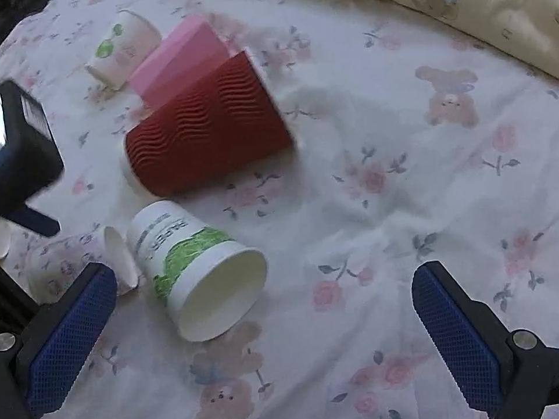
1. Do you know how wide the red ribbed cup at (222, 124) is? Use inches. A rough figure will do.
3
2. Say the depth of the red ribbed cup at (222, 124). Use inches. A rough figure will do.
10
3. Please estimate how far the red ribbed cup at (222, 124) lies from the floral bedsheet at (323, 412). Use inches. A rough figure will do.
8
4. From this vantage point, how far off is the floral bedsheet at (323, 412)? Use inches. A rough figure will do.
7
